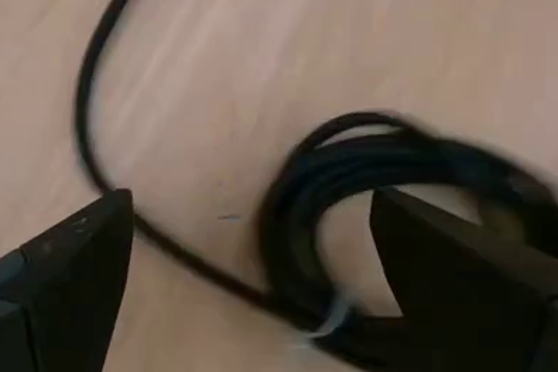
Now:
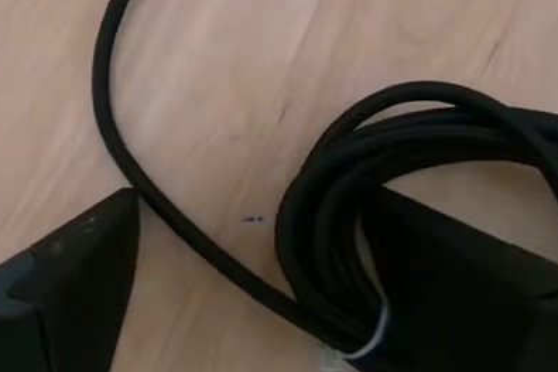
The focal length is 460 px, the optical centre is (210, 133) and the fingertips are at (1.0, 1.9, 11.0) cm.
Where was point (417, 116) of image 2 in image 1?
[368, 139]
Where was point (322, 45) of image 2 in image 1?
[294, 72]
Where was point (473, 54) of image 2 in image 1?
[418, 81]
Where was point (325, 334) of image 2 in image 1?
[296, 316]
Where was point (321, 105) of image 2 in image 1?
[290, 123]
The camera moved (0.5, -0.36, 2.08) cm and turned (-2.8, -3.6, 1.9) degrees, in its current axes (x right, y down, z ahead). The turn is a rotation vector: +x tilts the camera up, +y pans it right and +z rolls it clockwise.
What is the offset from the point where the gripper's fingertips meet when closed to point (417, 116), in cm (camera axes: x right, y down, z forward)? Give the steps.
Match in image 1: (368, 139)
Lens distortion: small
Without the rotation = (368, 139) rotated by (2.8, 3.6, -1.9) degrees = (401, 111)
Shift in x = 401 - 417 = -16 px
Pixels from centre = 401 - 210 = 191 px
Depth = (focal length × move right - pixels from centre × move ahead) / shift = (460 × 0.5 - 191 × 2.08) / (-16) = (230 - 397.28) / (-16) = -167.28 / (-16) = 10.5 cm
Right of the camera = (x - centre x) × depth / focal length = (417 - 210) × 10.5 / 460 = 4.7 cm
Down from the camera = (y - centre y) × depth / focal length = (116 - 133) × 10.5 / 460 = -0.4 cm
From the fingertips = (right, down, depth) - fingertips = (4.7, -0.4, 10.5) - (1.0, 1.9, 11.0) = (3.7, -2.3, -0.5) cm
Is that point where the fingertips would close? no
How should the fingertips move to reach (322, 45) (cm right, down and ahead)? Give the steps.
Match in image 1: (294, 72)
Lens distortion: small
Without the rotation = (294, 72) rotated by (2.8, 3.6, -1.9) degrees = (323, 45)
Shift in x = 323 - 322 = 1 px, too small to triangulate
Depth by eye ≈ 11.8 cm
Right of the camera = (x - centre x) × depth / focal length = (322 - 210) × 11.8 / 460 = 2.9 cm
Down from the camera = (y - centre y) × depth / focal length = (45 - 133) × 11.8 / 460 = -2.3 cm
From the fingertips = (right, down, depth) - fingertips = (2.9, -2.3, 11.8) - (1.0, 1.9, 11.0) = (1.9, -4.2, 0.8) cm
Is that point where the fingertips would close? no
